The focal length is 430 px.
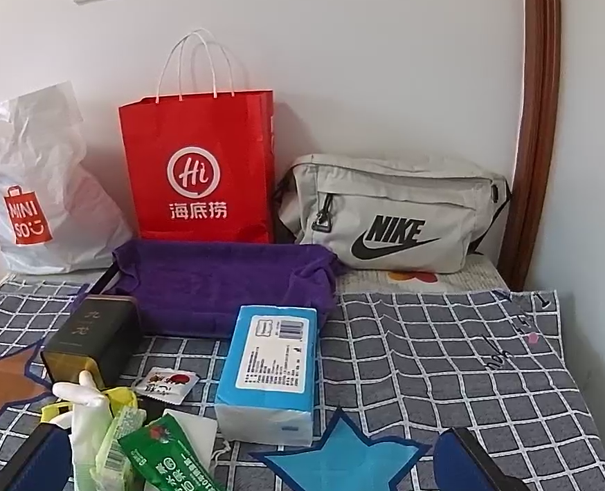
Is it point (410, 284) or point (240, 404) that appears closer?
point (240, 404)

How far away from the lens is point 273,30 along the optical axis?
67.6 cm

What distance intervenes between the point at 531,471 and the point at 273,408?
26.6cm

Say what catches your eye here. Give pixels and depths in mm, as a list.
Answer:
- blue fabric star (342, 475): 340 mm
- green printed sachet (186, 475): 294 mm

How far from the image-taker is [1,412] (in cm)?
37.1

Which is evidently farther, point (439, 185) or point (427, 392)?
point (439, 185)

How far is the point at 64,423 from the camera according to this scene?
32.3 centimetres

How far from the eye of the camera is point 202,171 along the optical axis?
0.65m

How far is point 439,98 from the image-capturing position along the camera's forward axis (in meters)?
0.73

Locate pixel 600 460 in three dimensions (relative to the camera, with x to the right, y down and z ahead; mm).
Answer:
(326, 207, 326)

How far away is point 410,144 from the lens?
30.08 inches

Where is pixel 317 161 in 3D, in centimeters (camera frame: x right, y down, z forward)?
(2.5, -13.3, 66.5)

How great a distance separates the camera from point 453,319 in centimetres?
57.7

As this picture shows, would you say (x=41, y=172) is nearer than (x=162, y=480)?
No

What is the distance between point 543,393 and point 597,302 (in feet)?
0.80

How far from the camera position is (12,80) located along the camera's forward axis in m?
0.67

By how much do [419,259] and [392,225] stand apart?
0.08 m

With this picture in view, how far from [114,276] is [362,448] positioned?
46.3cm
